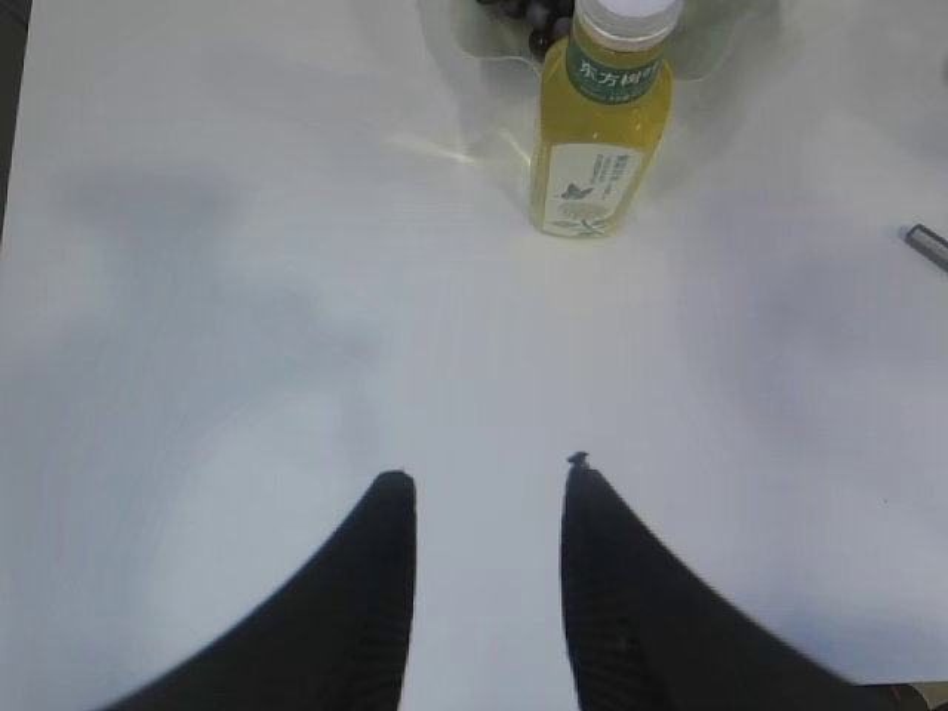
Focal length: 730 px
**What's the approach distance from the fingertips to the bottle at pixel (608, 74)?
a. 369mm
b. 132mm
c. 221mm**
c

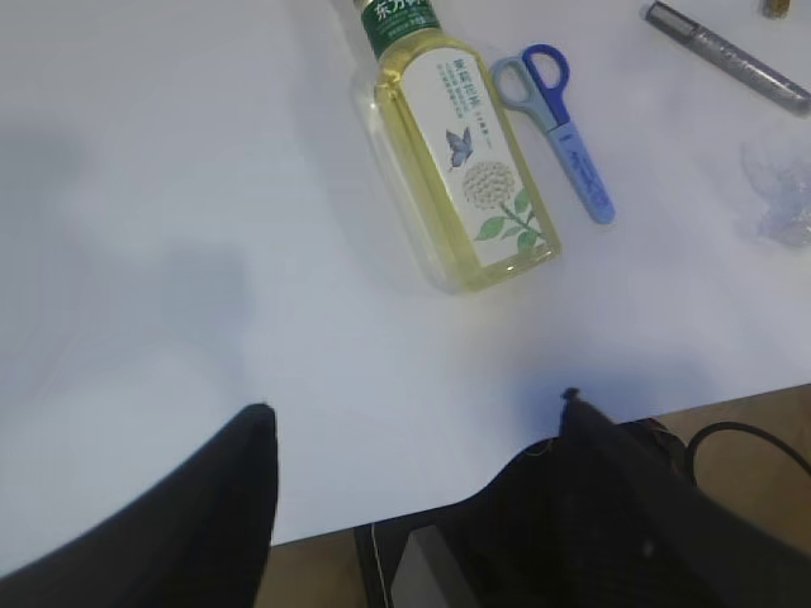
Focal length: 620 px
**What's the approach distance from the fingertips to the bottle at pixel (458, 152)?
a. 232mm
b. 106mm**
a

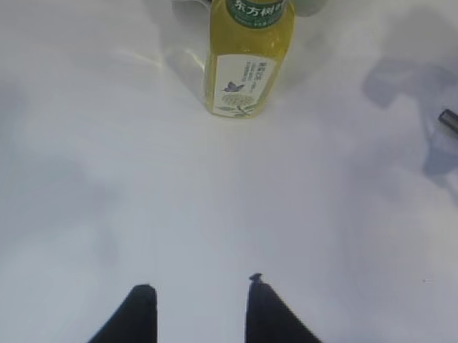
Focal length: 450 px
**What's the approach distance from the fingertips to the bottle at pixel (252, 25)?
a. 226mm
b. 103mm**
a

